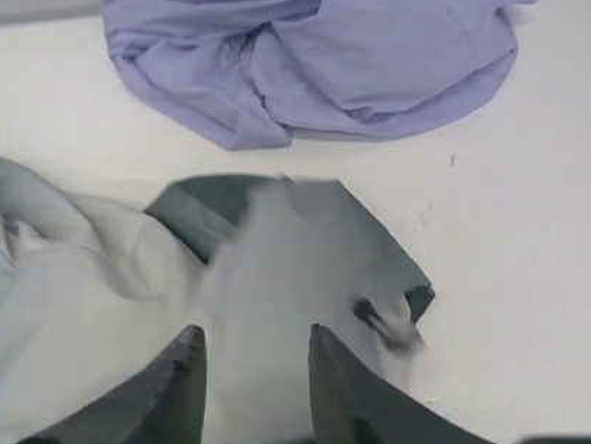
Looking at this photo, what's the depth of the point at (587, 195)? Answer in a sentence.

From the viewpoint of this photo, the point at (587, 195) is 45.5cm away.

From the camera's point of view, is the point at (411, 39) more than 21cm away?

yes

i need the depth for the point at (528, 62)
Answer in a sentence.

Looking through the camera, the point at (528, 62) is about 51.8cm away.

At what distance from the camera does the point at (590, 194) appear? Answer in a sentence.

The range from the camera to the point at (590, 194) is 45.5cm.

